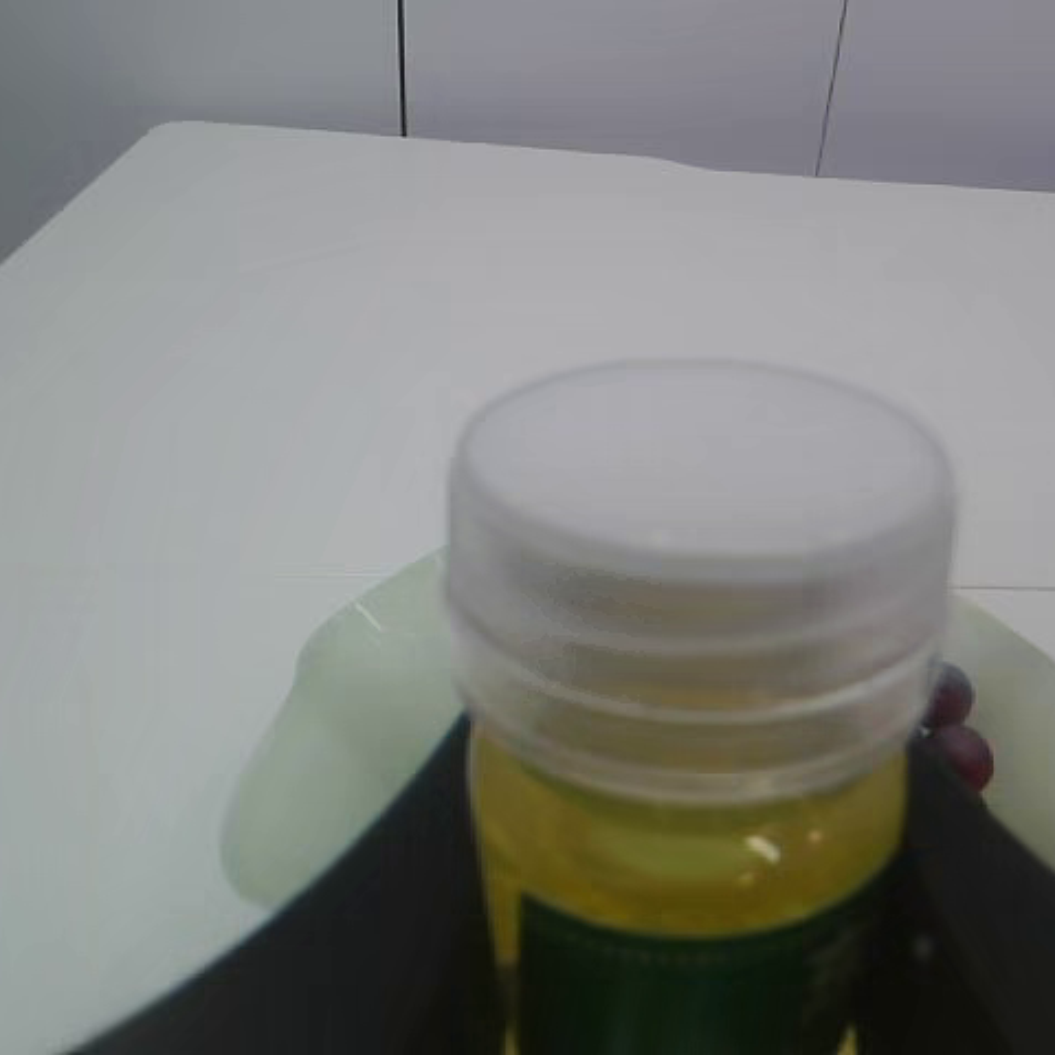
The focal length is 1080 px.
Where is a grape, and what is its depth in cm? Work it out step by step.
Pixel: (957, 746)
Edges: (942, 727), (990, 778)
Apparent size = √((990 - 942)² + (778 - 727)²) = 70 px
Real size ≈ 1.7 cm
Depth = focal length × real size / apparent size = 1080 × 1.7 / 70 = 26.2 cm
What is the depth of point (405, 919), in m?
0.077
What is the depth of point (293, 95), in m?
0.932
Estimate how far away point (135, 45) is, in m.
0.899
